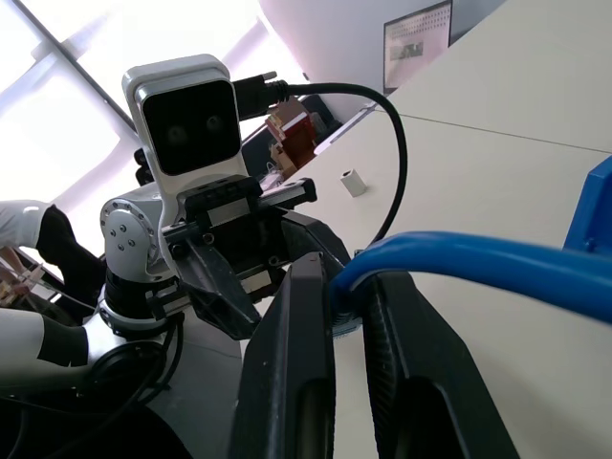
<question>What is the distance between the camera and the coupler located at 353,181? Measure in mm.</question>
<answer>546</answer>
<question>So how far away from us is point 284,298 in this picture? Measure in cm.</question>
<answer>7.3</answer>
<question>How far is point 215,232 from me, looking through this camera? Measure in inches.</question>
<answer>6.7</answer>
